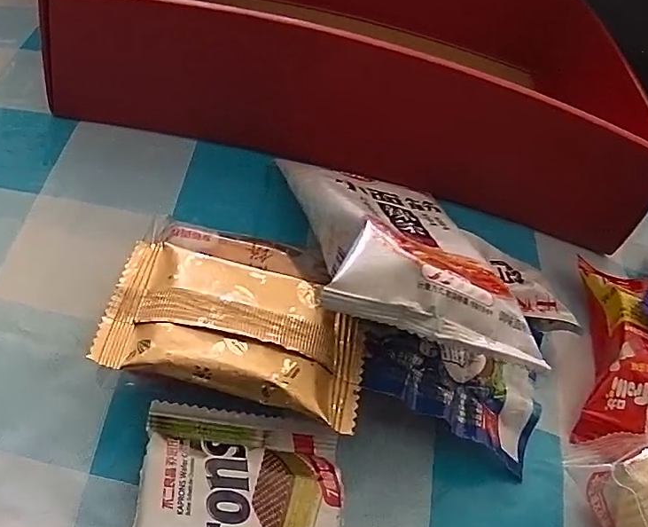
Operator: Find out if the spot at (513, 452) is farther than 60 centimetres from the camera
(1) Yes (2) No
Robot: (2) No
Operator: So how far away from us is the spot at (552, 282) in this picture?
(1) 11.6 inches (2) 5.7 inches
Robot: (1) 11.6 inches
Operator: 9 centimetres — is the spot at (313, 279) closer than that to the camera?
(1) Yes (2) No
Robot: (2) No
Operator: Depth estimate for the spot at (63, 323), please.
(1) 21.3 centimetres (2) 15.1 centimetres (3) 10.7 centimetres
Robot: (1) 21.3 centimetres
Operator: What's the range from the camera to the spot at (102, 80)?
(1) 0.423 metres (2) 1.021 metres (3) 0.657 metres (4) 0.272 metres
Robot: (4) 0.272 metres
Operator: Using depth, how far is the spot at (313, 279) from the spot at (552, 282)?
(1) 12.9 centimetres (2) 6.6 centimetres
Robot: (1) 12.9 centimetres
